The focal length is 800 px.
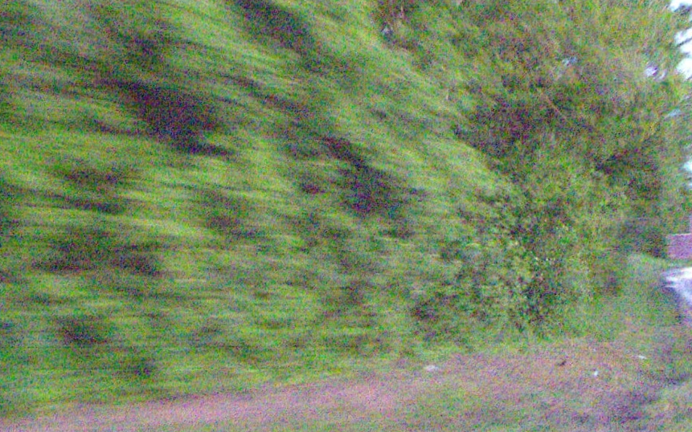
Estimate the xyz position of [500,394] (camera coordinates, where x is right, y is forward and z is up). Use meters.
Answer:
(1.99, 10.44, -2.25)

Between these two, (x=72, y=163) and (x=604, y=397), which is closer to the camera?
(x=72, y=163)

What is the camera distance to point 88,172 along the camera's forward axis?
713 cm

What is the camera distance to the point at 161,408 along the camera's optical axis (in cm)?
731

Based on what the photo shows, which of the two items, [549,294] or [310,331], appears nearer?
[310,331]

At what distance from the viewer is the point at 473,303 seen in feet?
44.2

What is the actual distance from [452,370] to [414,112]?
148 inches

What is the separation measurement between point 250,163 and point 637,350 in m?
14.7

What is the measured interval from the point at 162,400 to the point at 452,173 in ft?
15.3

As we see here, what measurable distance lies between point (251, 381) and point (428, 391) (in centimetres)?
231

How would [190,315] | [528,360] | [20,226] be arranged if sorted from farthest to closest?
[528,360]
[190,315]
[20,226]

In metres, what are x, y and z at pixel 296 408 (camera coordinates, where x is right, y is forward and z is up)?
(-0.51, 8.20, -1.94)

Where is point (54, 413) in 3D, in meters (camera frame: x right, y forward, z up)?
(-2.55, 6.70, -1.66)

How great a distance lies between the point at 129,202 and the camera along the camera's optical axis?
682cm

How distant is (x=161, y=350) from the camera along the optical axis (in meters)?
7.35

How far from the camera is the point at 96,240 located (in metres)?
7.18

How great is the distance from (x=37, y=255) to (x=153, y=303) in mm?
1148

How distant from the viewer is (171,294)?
24.5 feet

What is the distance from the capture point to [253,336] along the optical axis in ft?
27.8

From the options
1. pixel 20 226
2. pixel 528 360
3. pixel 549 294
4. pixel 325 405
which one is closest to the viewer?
pixel 20 226

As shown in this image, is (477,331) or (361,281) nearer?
(361,281)

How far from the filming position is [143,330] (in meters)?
7.33

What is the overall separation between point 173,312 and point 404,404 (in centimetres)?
311
